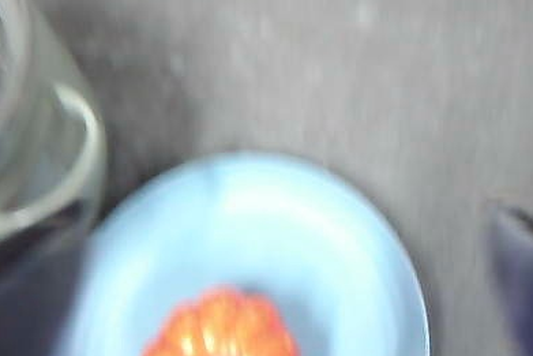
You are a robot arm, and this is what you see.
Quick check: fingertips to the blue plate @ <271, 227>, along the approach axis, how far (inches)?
8.0

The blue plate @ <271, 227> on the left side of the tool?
yes

